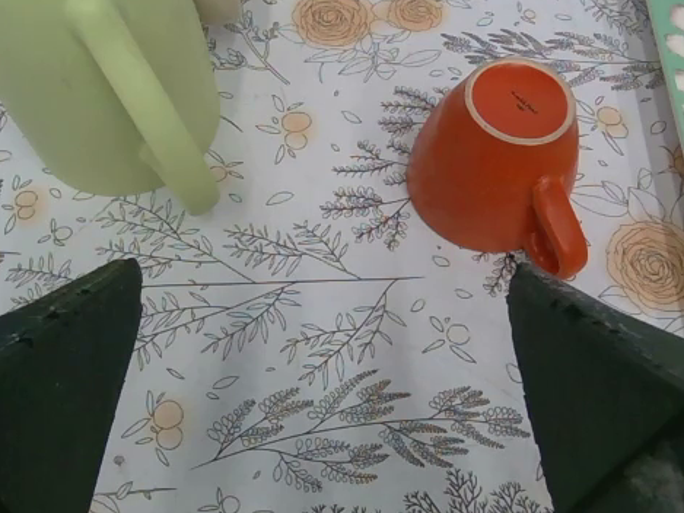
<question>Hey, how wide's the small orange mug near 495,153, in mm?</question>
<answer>63</answer>
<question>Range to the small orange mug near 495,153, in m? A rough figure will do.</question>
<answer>0.21</answer>
